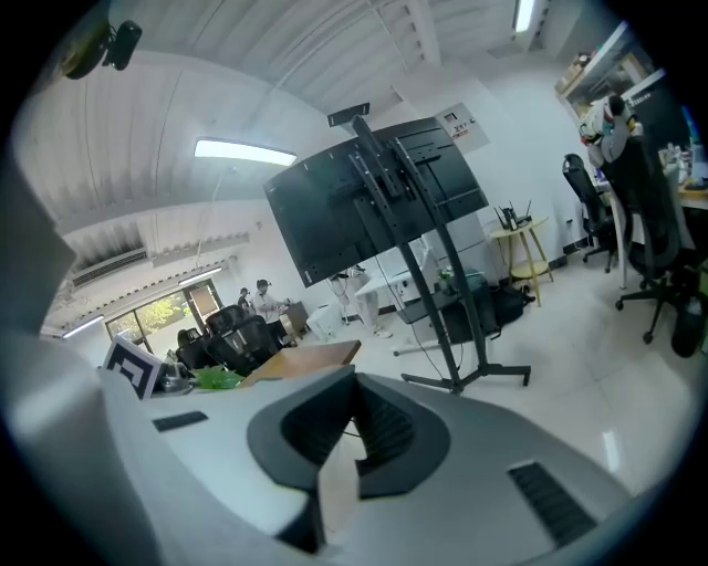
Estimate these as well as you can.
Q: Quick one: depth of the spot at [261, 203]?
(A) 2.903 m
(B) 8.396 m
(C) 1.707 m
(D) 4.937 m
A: (A) 2.903 m
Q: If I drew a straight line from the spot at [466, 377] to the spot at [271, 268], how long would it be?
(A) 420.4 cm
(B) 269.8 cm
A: (A) 420.4 cm
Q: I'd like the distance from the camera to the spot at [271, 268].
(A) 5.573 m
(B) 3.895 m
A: (B) 3.895 m
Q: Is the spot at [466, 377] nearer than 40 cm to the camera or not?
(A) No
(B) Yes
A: (A) No
